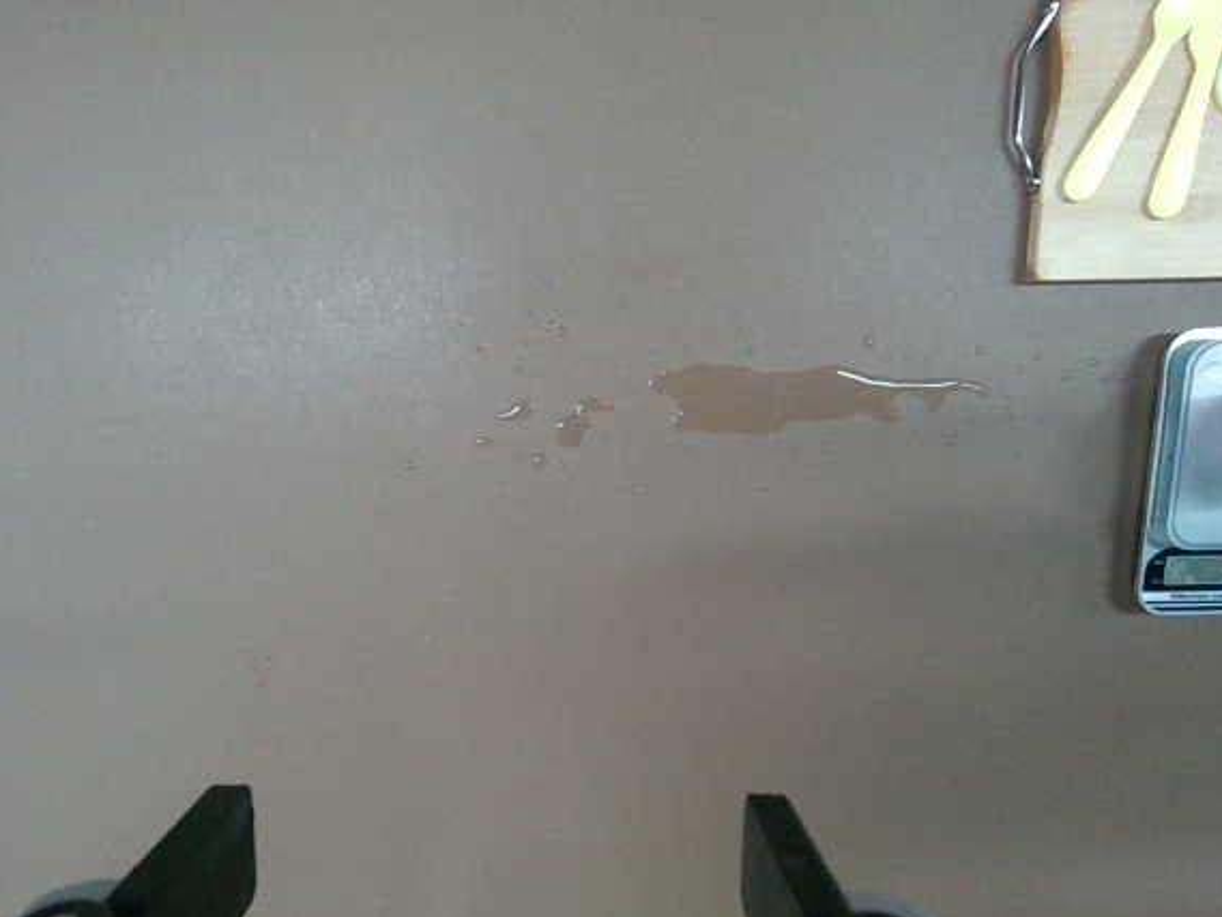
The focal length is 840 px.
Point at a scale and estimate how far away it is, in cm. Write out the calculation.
Pixel: (1186, 516)
Opposite edges: (1184, 333), (1184, 613)
Apparent size = 613 - 333 = 280 px
Actual size ≈ 19.9 cm
Distance from the camera = focal length · actual size / apparent size = 840 · 19.9 / 280 = 59.7 cm
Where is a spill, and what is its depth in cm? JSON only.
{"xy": [724, 398], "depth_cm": 59.7}
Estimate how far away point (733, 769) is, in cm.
65.7
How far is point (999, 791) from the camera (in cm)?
65.4
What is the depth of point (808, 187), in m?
0.566
